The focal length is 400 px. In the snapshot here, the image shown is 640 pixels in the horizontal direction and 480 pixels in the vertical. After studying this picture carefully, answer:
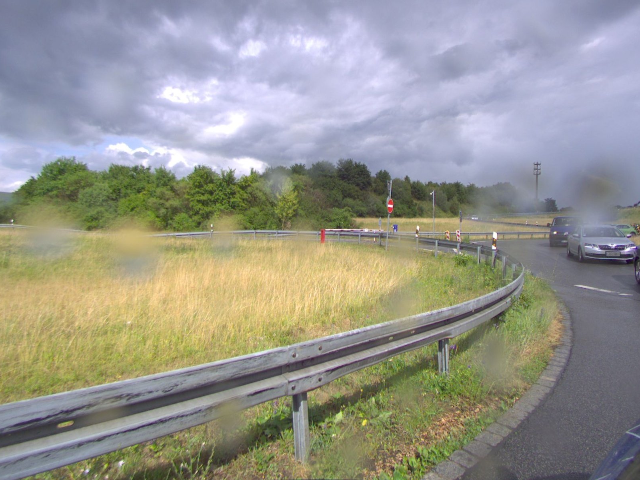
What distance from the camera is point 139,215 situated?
5172 centimetres

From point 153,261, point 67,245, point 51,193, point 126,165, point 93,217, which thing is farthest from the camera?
point 126,165

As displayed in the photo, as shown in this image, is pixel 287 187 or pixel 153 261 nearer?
pixel 153 261

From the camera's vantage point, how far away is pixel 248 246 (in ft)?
86.3

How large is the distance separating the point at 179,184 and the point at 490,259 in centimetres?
4839

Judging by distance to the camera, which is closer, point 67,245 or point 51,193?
point 67,245

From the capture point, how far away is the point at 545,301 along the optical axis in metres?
7.09

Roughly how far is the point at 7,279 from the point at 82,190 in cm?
4682

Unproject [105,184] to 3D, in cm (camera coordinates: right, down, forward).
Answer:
(-3105, -773, 5736)

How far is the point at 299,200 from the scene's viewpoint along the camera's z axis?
178 feet

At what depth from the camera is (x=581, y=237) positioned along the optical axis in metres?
16.2

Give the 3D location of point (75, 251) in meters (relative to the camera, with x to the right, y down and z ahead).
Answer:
(-14.95, 0.65, 24.24)

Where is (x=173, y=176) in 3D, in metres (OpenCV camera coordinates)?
(-20.83, -8.71, 56.41)

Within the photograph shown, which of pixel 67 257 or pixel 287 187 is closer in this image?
pixel 67 257

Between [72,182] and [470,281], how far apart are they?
62.2m

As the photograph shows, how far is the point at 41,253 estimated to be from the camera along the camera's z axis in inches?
852

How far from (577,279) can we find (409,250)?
410 inches

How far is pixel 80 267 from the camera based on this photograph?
1875cm

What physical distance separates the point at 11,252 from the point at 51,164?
53.1 metres

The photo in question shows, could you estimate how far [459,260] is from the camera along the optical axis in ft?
50.4

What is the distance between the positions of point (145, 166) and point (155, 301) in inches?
2352

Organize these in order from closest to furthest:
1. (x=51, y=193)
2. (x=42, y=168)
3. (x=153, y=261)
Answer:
(x=153, y=261), (x=51, y=193), (x=42, y=168)

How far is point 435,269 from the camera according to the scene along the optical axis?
14.5 meters
